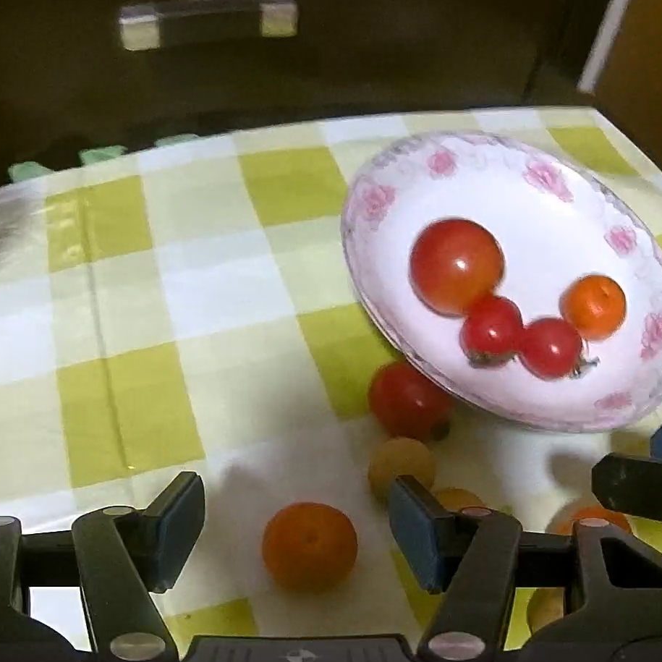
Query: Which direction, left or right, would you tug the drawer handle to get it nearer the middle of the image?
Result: right
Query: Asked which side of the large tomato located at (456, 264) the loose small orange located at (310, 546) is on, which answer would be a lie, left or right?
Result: right
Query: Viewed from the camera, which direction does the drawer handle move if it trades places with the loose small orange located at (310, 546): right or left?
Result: right
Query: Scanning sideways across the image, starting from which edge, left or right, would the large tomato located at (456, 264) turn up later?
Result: left
